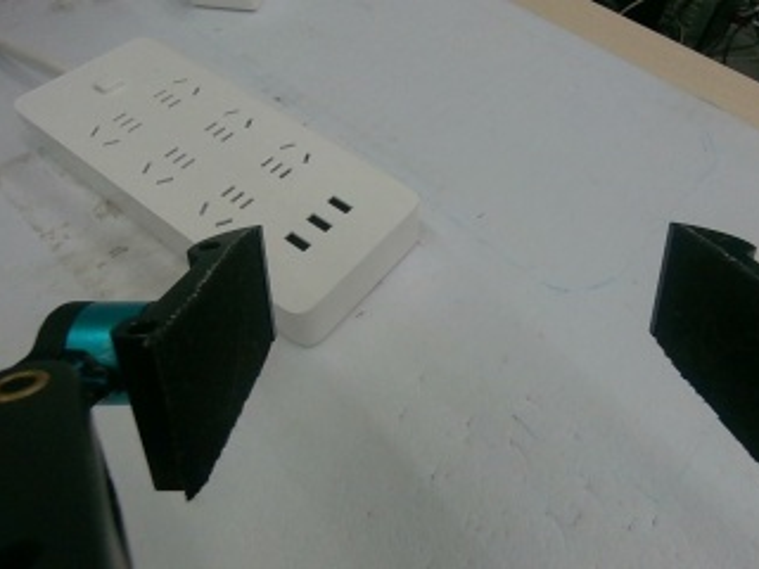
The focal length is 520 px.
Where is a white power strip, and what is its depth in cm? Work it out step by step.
Position in the image: (207, 164)
Edge pixels: (162, 241), (266, 105)
Apparent span = √((266 − 162)² + (241 − 105)²) = 171 px
Physical span ≈ 9.0 cm
Distance from the camera = focal length × physical span ÷ apparent span = 520 × 9.0 ÷ 171 = 27.4 cm
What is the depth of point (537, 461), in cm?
21.0
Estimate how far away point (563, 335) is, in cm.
24.3
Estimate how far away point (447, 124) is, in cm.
32.1
